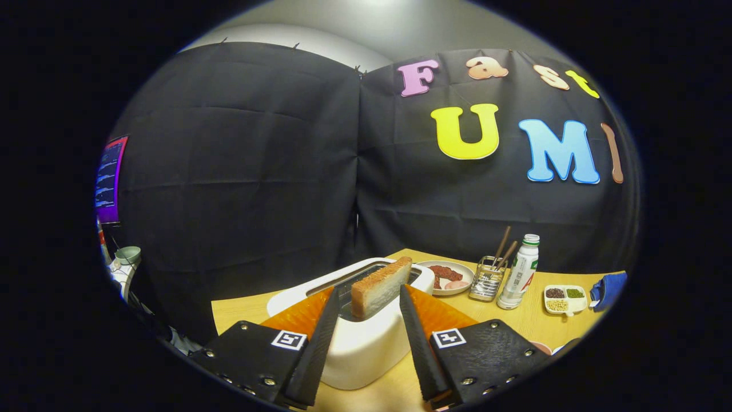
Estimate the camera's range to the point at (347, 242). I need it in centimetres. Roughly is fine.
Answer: 112 cm.
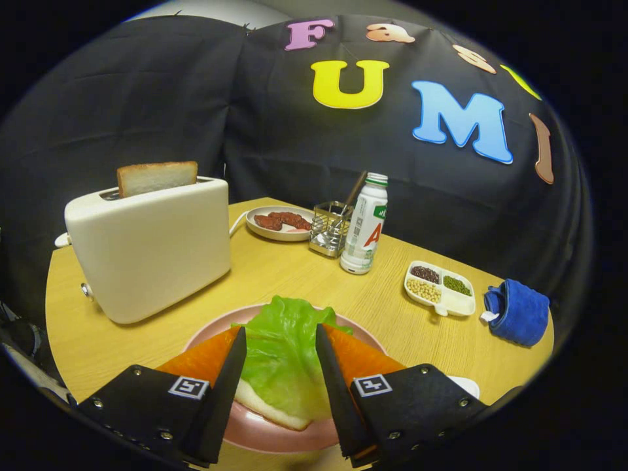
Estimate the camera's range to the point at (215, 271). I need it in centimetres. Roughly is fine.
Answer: 30 cm.
